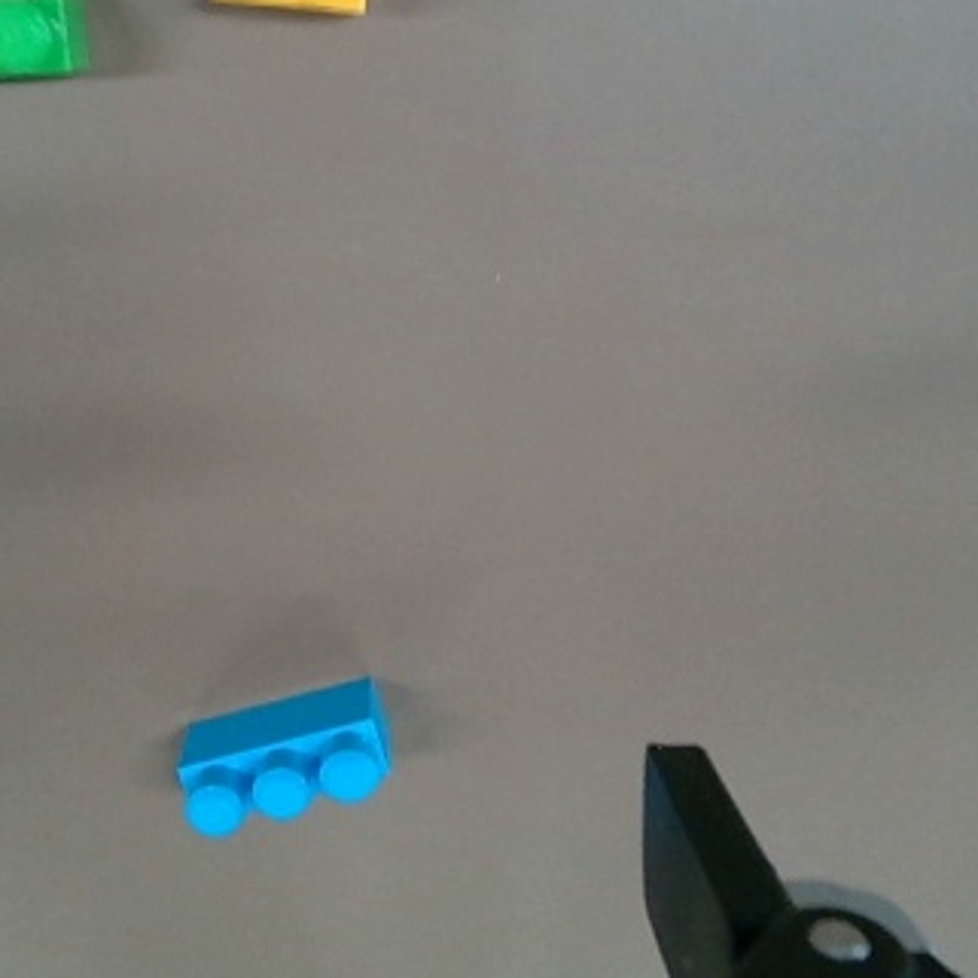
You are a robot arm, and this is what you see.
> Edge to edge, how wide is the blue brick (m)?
0.056m
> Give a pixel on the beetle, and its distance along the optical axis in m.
can't see any beetle
